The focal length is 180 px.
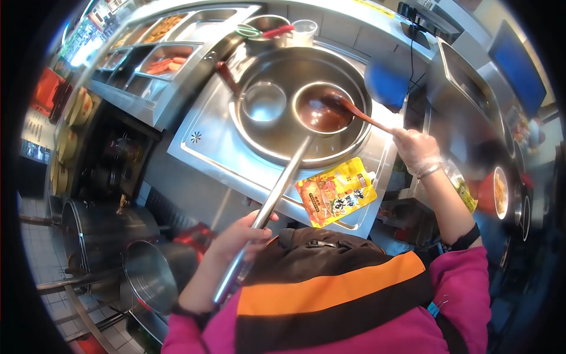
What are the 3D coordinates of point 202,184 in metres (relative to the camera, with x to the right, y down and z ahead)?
(-0.631, -0.020, 1.134)

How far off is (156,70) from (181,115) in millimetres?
271

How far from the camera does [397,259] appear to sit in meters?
0.204

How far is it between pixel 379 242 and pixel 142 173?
76.95 inches

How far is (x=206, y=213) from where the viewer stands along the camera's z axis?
1.209 meters

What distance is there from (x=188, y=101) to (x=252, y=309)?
0.677 meters

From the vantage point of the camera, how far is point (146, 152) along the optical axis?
42.19 inches

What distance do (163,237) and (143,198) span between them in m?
0.410

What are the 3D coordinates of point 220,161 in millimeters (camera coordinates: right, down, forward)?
(-203, -71, 468)

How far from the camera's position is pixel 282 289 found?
173mm

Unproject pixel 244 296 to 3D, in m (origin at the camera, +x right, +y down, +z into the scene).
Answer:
(-0.056, 0.123, 0.171)

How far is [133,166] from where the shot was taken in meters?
1.024

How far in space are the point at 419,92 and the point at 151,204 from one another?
6.137ft

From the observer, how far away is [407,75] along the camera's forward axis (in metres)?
0.499

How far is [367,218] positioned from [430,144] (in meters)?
0.253

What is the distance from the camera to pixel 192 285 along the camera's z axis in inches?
10.23

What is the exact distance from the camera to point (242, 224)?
0.304m

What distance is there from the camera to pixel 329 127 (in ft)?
1.621
